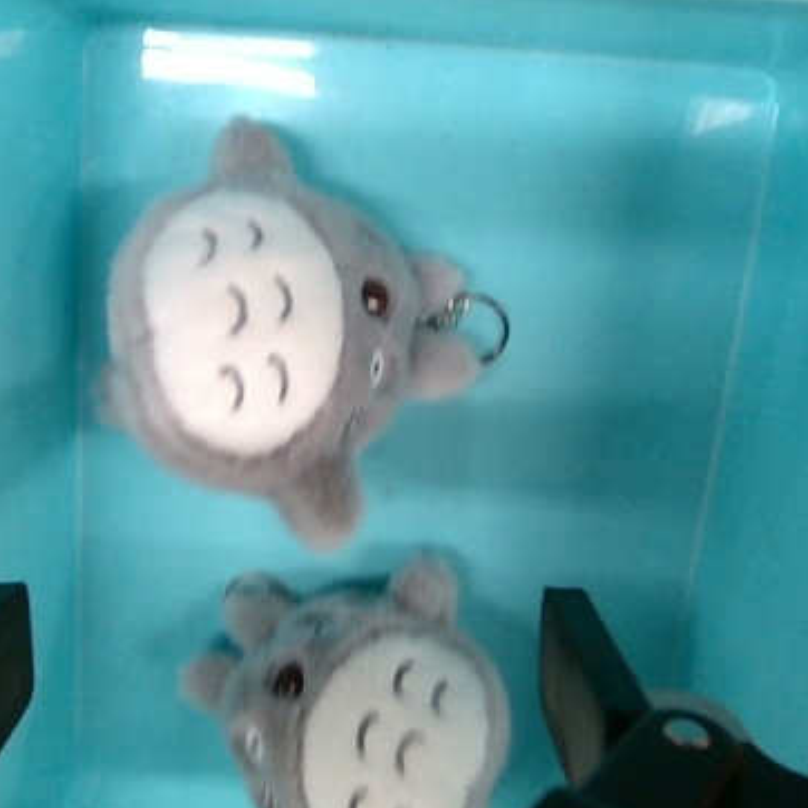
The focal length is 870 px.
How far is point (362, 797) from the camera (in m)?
0.25
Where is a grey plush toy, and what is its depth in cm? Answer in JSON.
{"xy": [271, 331], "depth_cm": 21.8}
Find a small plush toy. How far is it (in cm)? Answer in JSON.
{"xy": [364, 717], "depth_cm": 25.7}
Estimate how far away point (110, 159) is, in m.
0.28
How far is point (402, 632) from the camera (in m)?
0.27
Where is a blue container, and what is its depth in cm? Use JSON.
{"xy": [737, 197], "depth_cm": 27.5}
